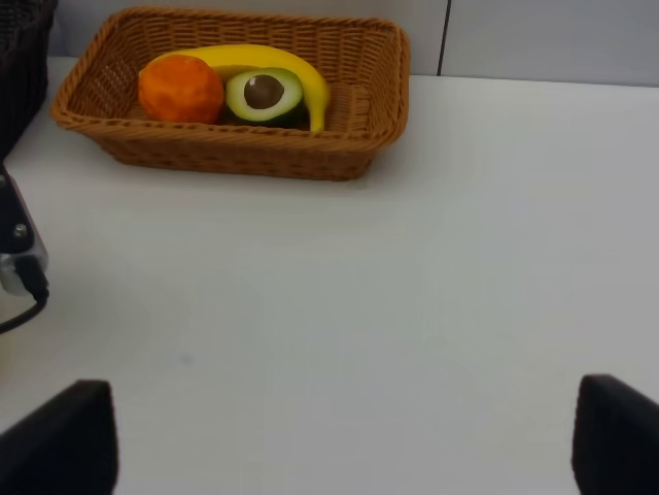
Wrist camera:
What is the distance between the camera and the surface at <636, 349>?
The surface at <636, 349> sits 0.441 meters from the camera.

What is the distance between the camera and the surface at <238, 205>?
The surface at <238, 205> is at a depth of 0.542 meters.

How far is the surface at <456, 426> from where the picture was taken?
The picture puts the surface at <456, 426> at a depth of 0.401 meters.

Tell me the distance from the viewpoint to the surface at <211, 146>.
Seen from the camera, the surface at <211, 146> lies at a depth of 0.520 meters.

